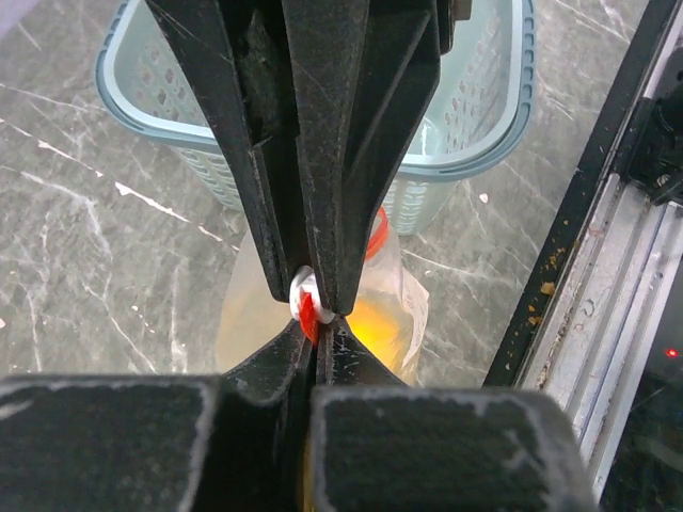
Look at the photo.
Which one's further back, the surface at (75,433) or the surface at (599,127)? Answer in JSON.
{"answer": "surface at (599,127)"}
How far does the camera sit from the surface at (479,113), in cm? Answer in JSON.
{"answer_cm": 32}
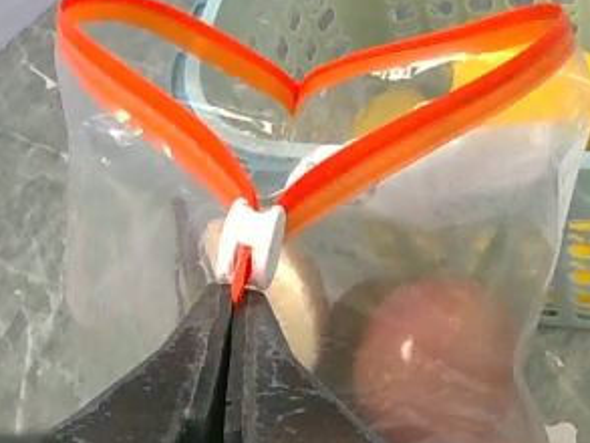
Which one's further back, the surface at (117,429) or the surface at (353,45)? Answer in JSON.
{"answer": "surface at (353,45)"}
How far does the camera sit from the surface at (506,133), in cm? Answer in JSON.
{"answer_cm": 23}
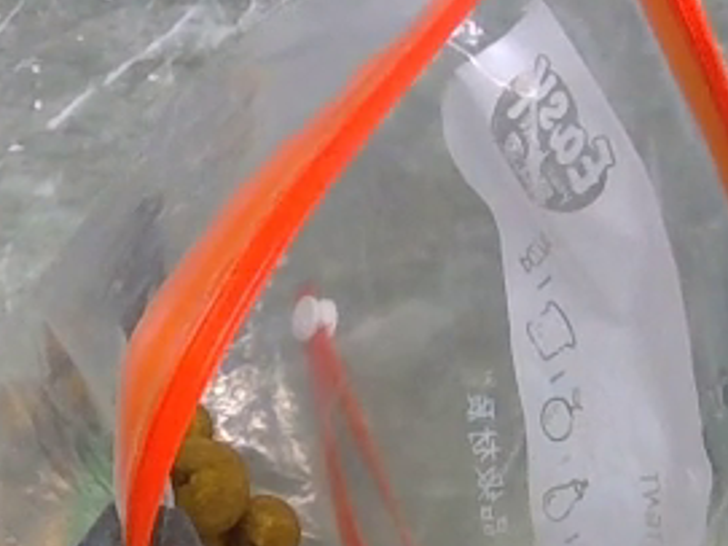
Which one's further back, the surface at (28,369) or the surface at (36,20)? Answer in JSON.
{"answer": "surface at (36,20)"}
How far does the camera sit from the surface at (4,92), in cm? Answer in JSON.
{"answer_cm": 40}
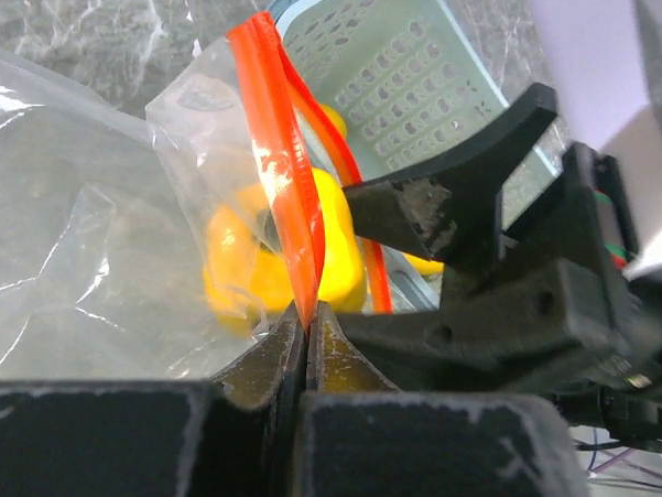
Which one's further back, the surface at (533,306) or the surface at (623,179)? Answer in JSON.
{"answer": "surface at (623,179)"}
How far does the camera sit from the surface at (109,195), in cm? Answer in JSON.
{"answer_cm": 35}
